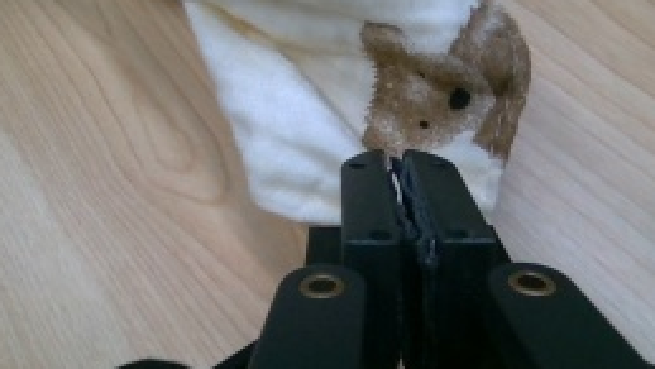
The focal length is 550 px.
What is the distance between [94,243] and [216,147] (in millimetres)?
38

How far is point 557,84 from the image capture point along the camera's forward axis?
0.466ft

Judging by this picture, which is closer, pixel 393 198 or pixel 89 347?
pixel 393 198

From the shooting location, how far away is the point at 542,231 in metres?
0.127

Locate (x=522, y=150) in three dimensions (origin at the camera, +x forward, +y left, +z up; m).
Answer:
(0.136, -0.049, 0.009)

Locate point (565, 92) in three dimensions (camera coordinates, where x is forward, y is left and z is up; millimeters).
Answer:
(141, -63, 24)

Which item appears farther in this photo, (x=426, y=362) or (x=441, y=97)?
(x=441, y=97)

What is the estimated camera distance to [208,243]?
137 millimetres

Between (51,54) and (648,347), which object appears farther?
(51,54)

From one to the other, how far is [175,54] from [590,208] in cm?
12.0

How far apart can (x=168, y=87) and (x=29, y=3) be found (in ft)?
0.204

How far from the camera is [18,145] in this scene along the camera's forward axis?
155 millimetres

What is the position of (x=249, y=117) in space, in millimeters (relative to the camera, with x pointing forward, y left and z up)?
(132, 19, 16)

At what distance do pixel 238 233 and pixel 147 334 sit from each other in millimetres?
31

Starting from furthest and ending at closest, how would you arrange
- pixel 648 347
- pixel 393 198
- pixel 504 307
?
pixel 648 347, pixel 393 198, pixel 504 307

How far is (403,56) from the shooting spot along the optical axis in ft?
0.441

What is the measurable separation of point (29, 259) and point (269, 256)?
2.40 inches

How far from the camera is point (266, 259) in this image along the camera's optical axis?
133mm

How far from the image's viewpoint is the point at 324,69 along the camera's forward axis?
146 mm

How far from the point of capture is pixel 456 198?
0.084m

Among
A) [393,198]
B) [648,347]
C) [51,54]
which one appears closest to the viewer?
[393,198]

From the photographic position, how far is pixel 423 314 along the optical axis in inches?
3.07

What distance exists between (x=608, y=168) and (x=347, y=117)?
65 mm
